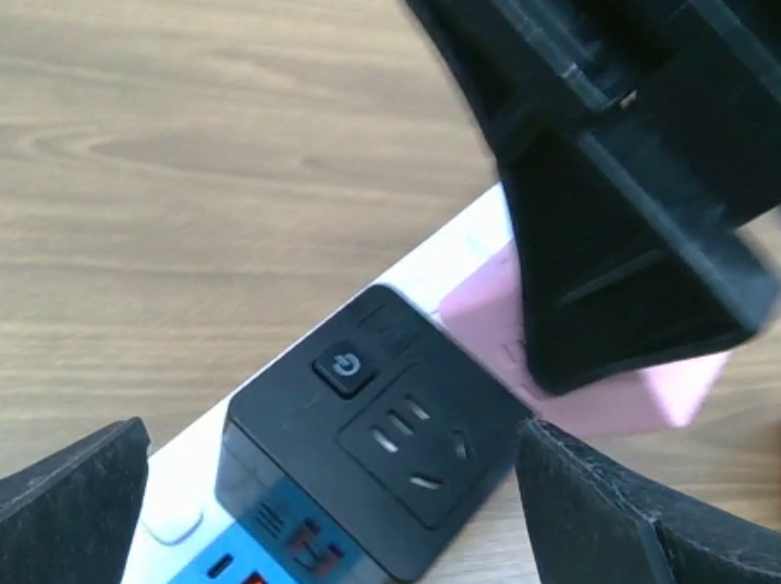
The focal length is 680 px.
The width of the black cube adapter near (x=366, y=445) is 7.7 centimetres.
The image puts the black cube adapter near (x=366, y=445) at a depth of 15.8 centimetres.
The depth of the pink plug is 18.0 centimetres.
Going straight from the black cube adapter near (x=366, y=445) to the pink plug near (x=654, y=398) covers 8.1 centimetres.
